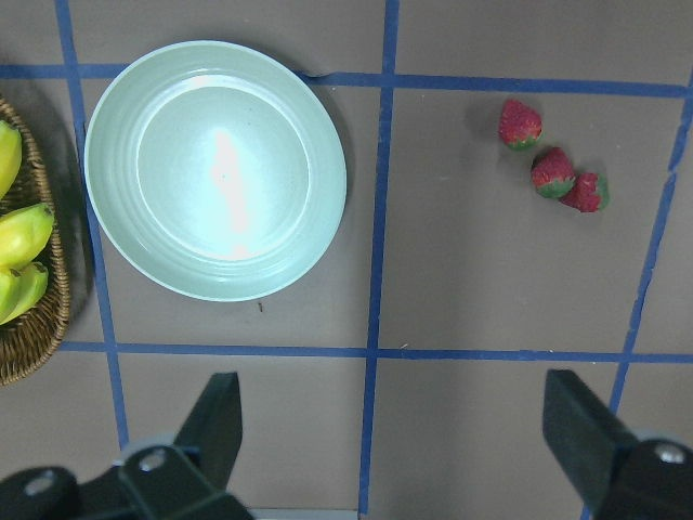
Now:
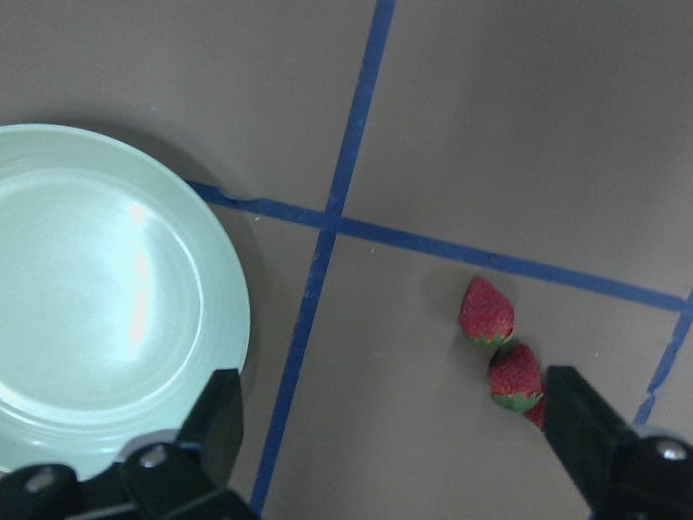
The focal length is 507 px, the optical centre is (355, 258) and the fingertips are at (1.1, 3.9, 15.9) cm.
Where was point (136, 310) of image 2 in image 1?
[264, 174]
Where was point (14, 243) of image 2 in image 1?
[173, 141]
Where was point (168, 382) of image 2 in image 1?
[295, 225]
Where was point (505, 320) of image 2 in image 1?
[533, 123]
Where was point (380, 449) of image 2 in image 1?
[458, 253]
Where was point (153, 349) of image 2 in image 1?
[280, 202]
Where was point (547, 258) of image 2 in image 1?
[562, 73]
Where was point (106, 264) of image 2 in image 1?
[237, 144]
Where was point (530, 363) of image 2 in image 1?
[561, 156]
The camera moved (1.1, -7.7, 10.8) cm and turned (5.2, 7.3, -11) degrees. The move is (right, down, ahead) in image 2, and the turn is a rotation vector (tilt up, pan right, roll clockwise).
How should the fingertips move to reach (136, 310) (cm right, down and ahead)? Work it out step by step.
In image 1: (264, 174)
Lens distortion: small
Without the rotation = (264, 174) rotated by (-5.2, -7.3, 11) degrees = (211, 196)
Disparity in y = 196 − 310 = -114 px
Pixels from centre = 196 − 258 = -62 px
Depth = (focal length × move down − pixels from centre × move ahead) ÷ disparity = (507 × (-7.7) − (-62) × 10.8) ÷ (-114) = (-3903.9 − (-669.6)) ÷ (-114) = -3234.3 ÷ (-114) = 28.4 cm
Right of the camera = (x − centre x) × depth ÷ focal length = (136 − 355) × 28.4 ÷ 507 = -12.3 cm
Down from the camera = (y − centre y) × depth ÷ focal length = (310 − 258) × 28.4 ÷ 507 = 2.9 cm
From the fingertips = (right, down, depth) − fingertips = (-12.3, 2.9, 28.4) − (1.1, 3.9, 15.9) = (-13.4, -1.0, 12.5) cm
Between the fingers? no
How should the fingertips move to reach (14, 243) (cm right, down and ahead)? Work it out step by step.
In image 1: (173, 141)
Lens distortion: small
Without the rotation = (173, 141) rotated by (-5.2, -7.3, 11) degrees = (124, 144)
Disparity in x = 124 − 14 = 110 px
Pixels from centre = 124 − 355 = -231 px
Depth = (focal length × move right − pixels from centre × move ahead) ÷ disparity = (507 × 1.1 − (-231) × 10.8) ÷ 110 = (557.7 − (-2494.8)) ÷ 110 = 3052.5 ÷ 110 = 27.8 cm
Right of the camera = (x − centre x) × depth ÷ focal length = (14 − 355) × 27.8 ÷ 507 = -18.7 cm
Down from the camera = (y − centre y) × depth ÷ focal length = (243 − 258) × 27.8 ÷ 507 = -0.8 cm
From the fingertips = (right, down, depth) − fingertips = (-18.7, -0.8, 27.8) − (1.1, 3.9, 15.9) = (-19.8, -4.7, 11.9) cm
Between the fingers? no
